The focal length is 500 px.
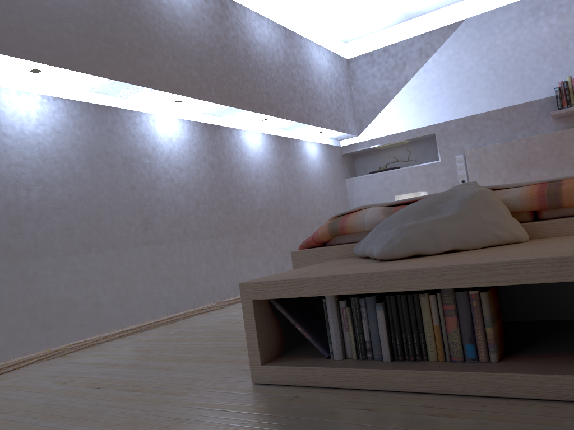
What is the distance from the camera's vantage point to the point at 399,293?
135cm

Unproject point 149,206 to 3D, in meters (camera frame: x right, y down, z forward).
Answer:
(-0.83, -0.05, 3.01)

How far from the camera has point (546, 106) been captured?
4.29 m

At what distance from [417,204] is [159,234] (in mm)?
1802

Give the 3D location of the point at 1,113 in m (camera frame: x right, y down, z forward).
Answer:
(-1.34, -0.48, 2.34)

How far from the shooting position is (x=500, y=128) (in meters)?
4.50

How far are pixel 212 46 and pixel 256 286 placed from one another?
7.81 ft

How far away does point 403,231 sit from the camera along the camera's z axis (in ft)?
5.19

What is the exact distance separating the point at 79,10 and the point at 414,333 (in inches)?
89.8

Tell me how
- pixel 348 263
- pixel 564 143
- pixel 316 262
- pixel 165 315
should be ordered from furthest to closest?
pixel 564 143 → pixel 165 315 → pixel 316 262 → pixel 348 263

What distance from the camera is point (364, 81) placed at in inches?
204

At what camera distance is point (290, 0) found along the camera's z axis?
13.6 feet

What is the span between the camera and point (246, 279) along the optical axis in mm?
3693

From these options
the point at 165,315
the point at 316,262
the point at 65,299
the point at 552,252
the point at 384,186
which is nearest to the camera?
the point at 552,252

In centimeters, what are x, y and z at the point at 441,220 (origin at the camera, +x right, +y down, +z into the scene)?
(49, 2, 158)

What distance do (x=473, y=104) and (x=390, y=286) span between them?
3871mm

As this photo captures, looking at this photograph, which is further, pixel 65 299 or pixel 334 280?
pixel 65 299

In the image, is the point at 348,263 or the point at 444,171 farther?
the point at 444,171

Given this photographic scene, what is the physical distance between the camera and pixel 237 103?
3.53 meters

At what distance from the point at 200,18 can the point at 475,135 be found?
2722 mm

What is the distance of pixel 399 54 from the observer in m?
4.98

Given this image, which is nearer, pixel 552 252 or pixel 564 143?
pixel 552 252

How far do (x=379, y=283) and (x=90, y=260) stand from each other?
73.4 inches
